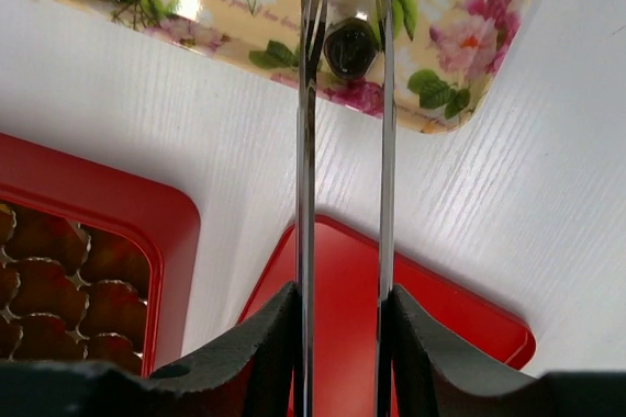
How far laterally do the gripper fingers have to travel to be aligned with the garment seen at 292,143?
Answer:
No garment in view
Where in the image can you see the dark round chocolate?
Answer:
350,48
